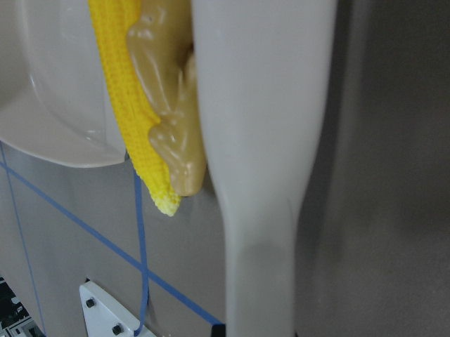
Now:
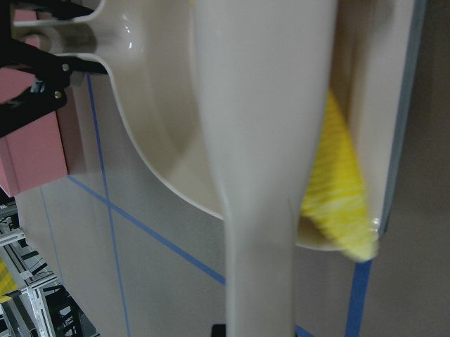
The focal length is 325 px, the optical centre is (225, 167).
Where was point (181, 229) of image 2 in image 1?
[50, 182]
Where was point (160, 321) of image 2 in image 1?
[51, 272]
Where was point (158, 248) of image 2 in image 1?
[41, 203]
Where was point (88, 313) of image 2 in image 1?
[8, 280]
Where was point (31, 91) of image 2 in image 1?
out of view
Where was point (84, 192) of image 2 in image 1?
out of view
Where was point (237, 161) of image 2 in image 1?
moved
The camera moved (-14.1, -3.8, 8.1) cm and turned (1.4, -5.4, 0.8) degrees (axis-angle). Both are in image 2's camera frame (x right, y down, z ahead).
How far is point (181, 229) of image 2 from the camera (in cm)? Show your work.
In image 1: (50, 182)
Lens distortion: small
Corrected for the turn = (50, 182) rotated by (-1.4, 5.4, -0.8) degrees = (88, 191)
Parallax in x = 88 - 181 = -93 px
Pixels from centre = 88 - 225 = -137 px
Depth = (focal length * move right - pixels from centre * move ahead) / parallax = (325 * (-14.1) - (-137) * 8.1) / (-93) = (-4582.5 - (-1109.7)) / (-93) = -3472.8 / (-93) = 37.3 cm
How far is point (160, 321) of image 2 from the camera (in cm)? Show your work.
In image 1: (51, 272)
Lens distortion: small
Corrected for the turn = (51, 272) rotated by (-1.4, 5.4, -0.8) degrees = (89, 278)
Parallax in x = 89 - 160 = -71 px
Pixels from centre = 89 - 225 = -136 px
Depth = (focal length * move right - pixels from centre * move ahead) / parallax = (325 * (-14.1) - (-136) * 8.1) / (-71) = (-4582.5 - (-1101.6)) / (-71) = -3480.9 / (-71) = 49.0 cm
